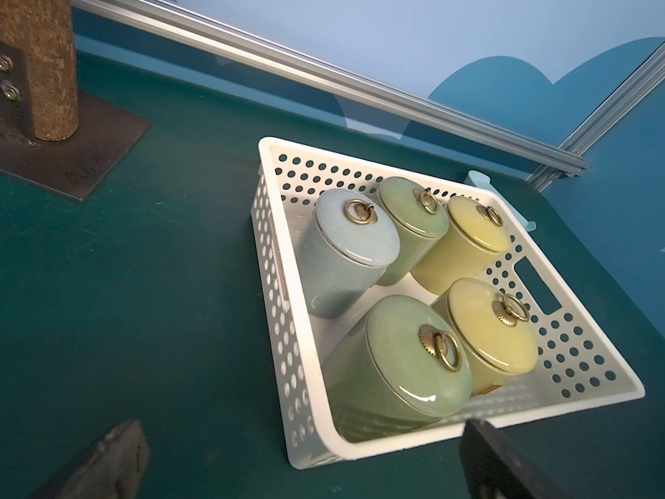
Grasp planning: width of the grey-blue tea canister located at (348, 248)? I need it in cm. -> The grey-blue tea canister located at (348, 248): about 6.9 cm.
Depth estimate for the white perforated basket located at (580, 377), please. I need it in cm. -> Close to 33.1 cm.
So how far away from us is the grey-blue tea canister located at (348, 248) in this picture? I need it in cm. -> Its depth is about 24.5 cm.
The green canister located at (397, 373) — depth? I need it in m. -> Estimated at 0.191 m.
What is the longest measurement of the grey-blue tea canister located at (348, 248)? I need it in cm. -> My estimate is 10.5 cm.
